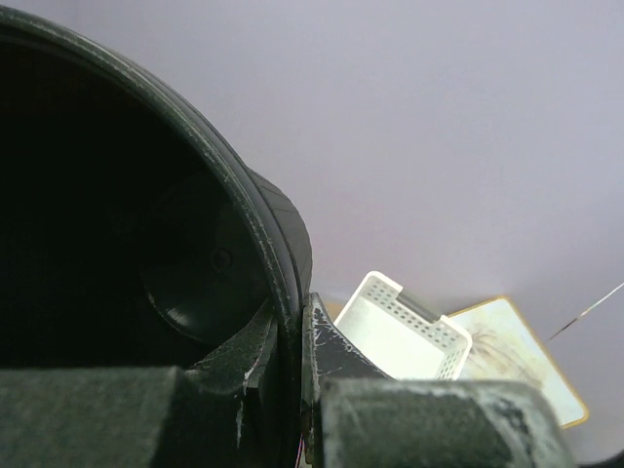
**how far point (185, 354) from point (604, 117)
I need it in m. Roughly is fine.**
My estimate is 0.75 m.

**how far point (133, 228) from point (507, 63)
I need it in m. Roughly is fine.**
My estimate is 0.62 m.

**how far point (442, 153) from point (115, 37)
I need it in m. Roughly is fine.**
My estimate is 0.58 m.

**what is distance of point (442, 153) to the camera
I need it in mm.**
Close to 695 mm.

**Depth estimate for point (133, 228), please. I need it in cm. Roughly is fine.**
It's 22 cm away.

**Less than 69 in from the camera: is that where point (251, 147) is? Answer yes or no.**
Yes

